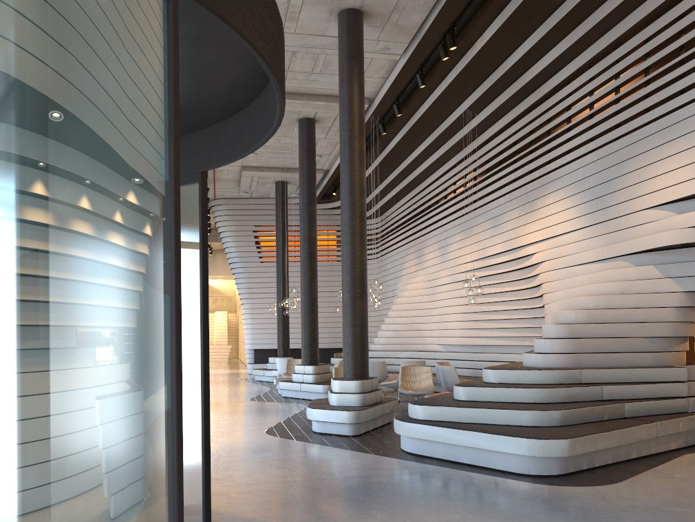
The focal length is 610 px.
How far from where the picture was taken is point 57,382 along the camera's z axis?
1.56 m

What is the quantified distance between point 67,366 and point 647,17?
8.44m

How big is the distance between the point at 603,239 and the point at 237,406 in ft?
23.1

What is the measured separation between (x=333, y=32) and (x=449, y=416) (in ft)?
20.7

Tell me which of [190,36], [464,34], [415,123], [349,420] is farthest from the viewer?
[415,123]

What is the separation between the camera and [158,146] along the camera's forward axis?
6.17ft

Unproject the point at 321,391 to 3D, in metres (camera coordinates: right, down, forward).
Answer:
(-0.53, 2.62, 12.03)

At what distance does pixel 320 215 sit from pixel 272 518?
58.0ft

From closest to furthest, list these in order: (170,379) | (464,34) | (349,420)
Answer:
(170,379) < (349,420) < (464,34)

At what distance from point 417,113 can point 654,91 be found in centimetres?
564

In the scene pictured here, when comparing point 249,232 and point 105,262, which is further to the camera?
point 249,232

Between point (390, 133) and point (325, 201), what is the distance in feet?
23.3

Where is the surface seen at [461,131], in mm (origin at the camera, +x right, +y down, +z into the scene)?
(2364, -2671, 12980)

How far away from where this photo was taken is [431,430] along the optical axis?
6302mm

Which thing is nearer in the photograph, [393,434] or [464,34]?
[393,434]

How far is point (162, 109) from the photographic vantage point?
191cm

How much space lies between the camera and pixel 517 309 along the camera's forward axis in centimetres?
1230

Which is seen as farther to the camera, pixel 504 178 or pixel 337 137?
pixel 337 137

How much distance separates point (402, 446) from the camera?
6.83m

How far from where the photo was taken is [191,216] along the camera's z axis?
13.8 ft

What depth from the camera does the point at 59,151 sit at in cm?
165

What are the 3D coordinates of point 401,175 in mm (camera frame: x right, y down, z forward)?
(1448, -2258, 16629)

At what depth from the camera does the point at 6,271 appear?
4.99ft
